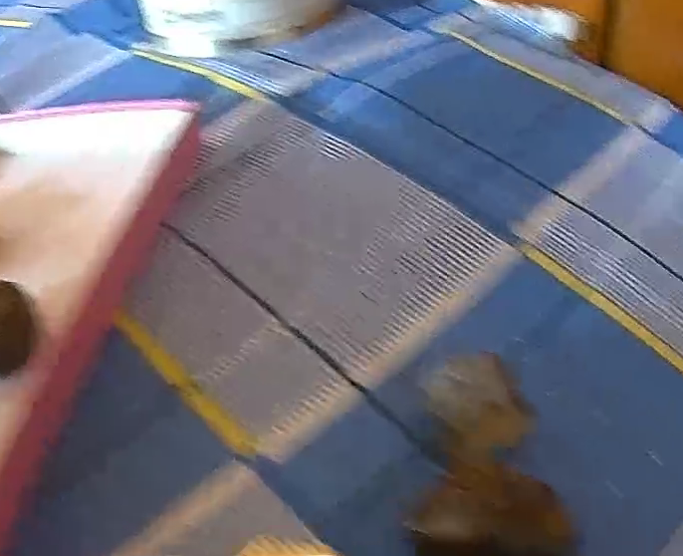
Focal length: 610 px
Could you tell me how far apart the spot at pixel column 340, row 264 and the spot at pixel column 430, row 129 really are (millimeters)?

I'd say 118 mm.

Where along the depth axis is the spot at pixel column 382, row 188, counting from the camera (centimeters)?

Around 30.4 cm.

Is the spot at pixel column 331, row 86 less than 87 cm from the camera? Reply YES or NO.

YES

